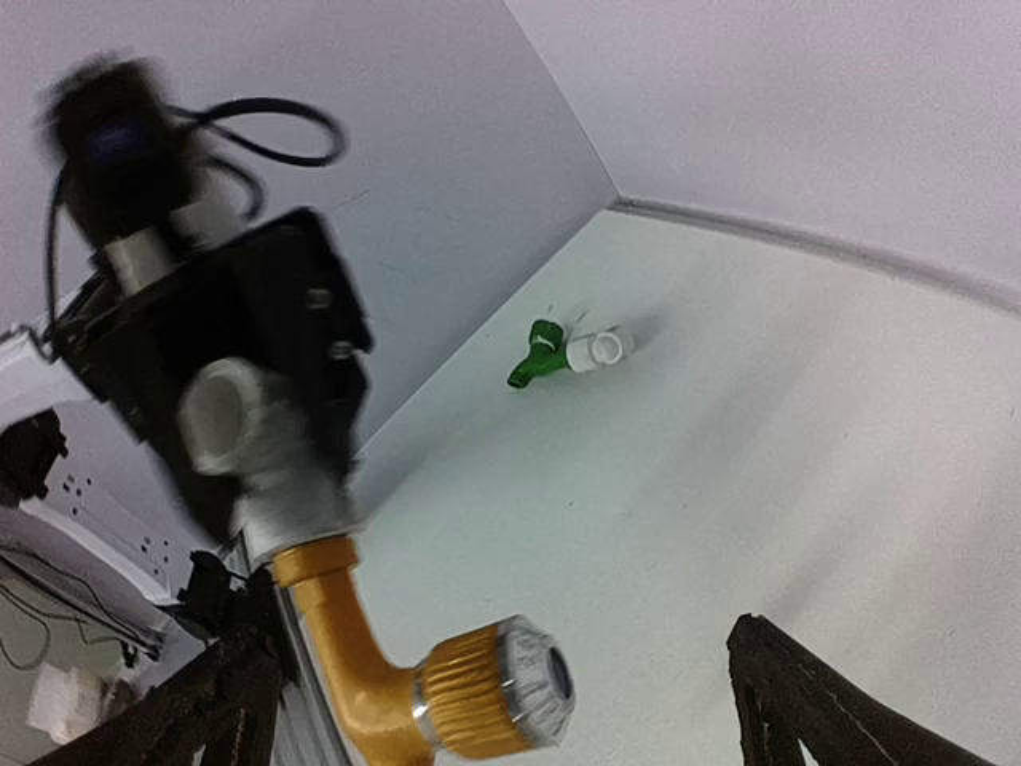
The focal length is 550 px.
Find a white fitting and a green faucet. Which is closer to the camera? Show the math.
White fitting: at (591, 351), depth ≈ 56.1 cm
Green faucet: at (547, 350), depth ≈ 62.3 cm
Compare the depths: 56.1 < 62.3
Answer: white fitting
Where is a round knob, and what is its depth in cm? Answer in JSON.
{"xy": [495, 690], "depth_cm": 12.2}
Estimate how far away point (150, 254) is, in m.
0.145
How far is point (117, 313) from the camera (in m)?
0.144
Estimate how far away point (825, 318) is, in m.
0.458
